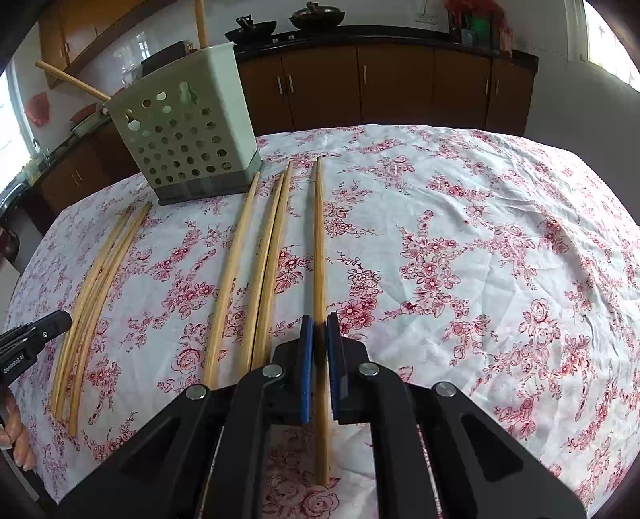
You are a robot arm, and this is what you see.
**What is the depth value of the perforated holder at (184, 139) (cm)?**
~18.2 cm.

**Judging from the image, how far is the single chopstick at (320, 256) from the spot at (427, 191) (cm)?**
~11.7 cm.

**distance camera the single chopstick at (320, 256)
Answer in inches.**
~6.4 in.

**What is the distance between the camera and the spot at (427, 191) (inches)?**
~7.9 in.

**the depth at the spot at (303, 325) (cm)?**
~11.0 cm.

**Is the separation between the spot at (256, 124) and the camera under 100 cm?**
No.

